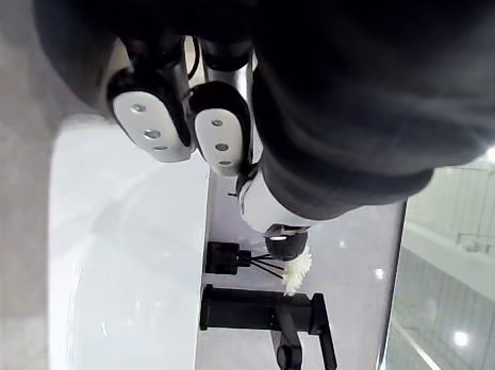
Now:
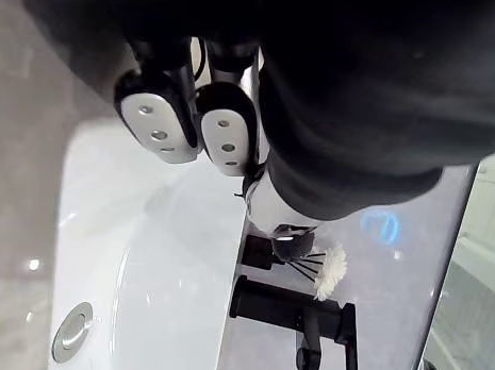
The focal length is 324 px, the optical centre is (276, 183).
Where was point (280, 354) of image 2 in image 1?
[256, 357]
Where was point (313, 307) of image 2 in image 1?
[284, 304]
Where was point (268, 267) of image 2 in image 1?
[234, 271]
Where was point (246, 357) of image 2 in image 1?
[220, 368]
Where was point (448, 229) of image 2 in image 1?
[399, 209]
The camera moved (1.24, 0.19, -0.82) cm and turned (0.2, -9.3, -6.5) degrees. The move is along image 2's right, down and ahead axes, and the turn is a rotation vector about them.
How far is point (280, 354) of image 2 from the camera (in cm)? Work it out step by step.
Same point in image 1: (256, 357)
Lens distortion: small
Without the rotation = (256, 357) rotated by (-0.2, 9.3, 6.5) degrees = (289, 358)
Disparity in x = 289 - 280 = 9 px, too small to triangulate
Estimated depth ≈ 51.0 cm
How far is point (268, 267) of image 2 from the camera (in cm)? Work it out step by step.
Same point in image 1: (234, 271)
Lens distortion: small
Without the rotation = (234, 271) rotated by (-0.2, 9.3, 6.5) degrees = (277, 269)
Disparity in x = 277 - 268 = 9 px, too small to triangulate
Estimated depth ≈ 44.5 cm
